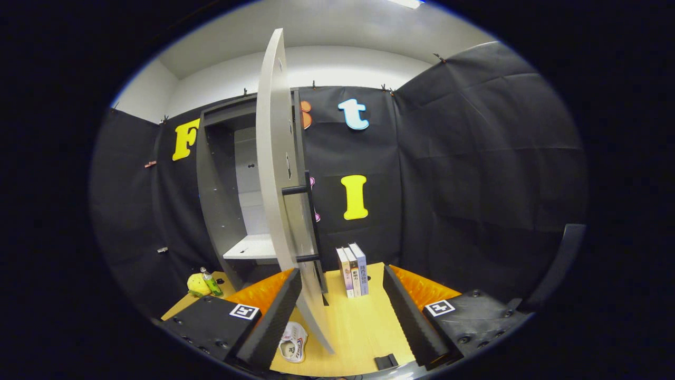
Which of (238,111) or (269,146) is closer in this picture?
(269,146)

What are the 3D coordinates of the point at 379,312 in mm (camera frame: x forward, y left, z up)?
(507, -144, -502)

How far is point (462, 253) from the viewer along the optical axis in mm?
735

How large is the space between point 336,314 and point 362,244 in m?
0.626

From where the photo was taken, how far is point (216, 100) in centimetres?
81.4

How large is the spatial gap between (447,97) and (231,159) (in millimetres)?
1165

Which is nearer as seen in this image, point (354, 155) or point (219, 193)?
point (219, 193)

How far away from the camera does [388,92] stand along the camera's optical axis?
107.4cm

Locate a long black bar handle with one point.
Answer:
(311,216)

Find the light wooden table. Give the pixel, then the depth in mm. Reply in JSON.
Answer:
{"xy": [364, 322], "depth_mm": 458}

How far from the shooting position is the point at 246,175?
0.730 meters

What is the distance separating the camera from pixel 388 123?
1089 mm

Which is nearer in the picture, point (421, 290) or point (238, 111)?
point (421, 290)

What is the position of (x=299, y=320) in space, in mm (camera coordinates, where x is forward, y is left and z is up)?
(477, 162, -537)

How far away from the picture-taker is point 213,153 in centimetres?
52.9

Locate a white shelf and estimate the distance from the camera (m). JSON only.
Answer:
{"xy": [253, 246], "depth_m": 0.595}

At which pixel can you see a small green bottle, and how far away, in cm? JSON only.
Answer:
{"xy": [211, 282], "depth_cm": 54.8}

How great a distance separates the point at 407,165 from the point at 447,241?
24.29 inches

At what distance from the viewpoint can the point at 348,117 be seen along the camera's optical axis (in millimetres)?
1007

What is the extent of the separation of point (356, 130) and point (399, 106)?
41.4 centimetres

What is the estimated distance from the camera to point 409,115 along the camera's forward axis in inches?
38.56

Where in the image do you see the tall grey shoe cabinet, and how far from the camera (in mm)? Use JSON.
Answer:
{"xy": [227, 184], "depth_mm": 636}
